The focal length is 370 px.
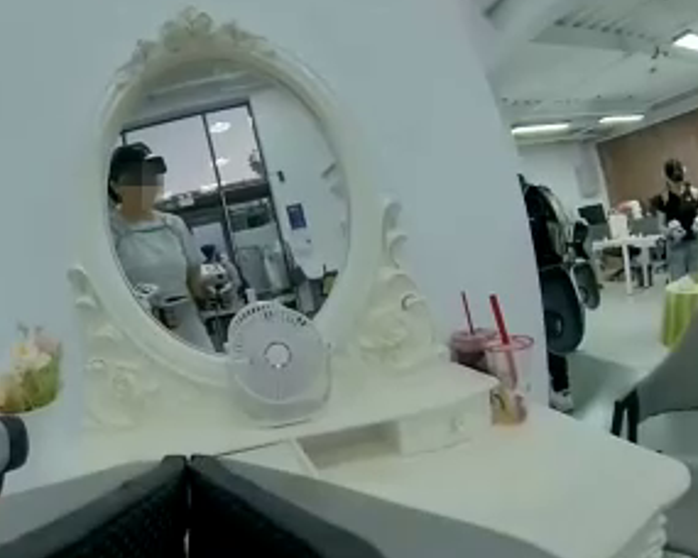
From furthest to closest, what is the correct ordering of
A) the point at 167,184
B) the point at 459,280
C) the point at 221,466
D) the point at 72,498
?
the point at 459,280 > the point at 167,184 > the point at 221,466 > the point at 72,498

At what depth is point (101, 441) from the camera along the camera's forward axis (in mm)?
513

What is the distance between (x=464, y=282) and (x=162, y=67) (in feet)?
2.359

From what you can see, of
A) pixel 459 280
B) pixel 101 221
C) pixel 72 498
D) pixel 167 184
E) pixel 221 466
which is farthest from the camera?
pixel 459 280

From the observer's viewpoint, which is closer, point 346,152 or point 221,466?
point 221,466

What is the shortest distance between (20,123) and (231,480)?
80.5 centimetres

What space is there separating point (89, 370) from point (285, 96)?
654 millimetres

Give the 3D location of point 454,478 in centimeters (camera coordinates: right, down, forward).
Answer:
(17.0, 28.5, 54.1)

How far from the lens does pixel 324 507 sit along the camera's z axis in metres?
0.078

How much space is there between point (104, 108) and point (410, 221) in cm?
61.5

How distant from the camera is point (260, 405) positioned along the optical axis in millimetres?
561

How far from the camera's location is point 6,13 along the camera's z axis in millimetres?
464

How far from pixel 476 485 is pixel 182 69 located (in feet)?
2.797

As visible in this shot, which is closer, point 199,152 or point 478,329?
point 199,152

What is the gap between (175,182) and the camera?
63.9cm

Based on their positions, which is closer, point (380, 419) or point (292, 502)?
point (292, 502)

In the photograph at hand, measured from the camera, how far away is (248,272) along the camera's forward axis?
0.689 m

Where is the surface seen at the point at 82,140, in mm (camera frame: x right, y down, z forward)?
(-476, -272, 538)

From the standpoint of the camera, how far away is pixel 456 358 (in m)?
0.773

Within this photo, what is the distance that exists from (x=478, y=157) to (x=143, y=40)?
0.716 meters

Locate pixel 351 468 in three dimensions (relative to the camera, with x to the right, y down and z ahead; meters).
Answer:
(0.020, 0.309, 0.597)

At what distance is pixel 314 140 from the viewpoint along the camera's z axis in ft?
2.360

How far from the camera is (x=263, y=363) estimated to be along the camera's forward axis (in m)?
0.566
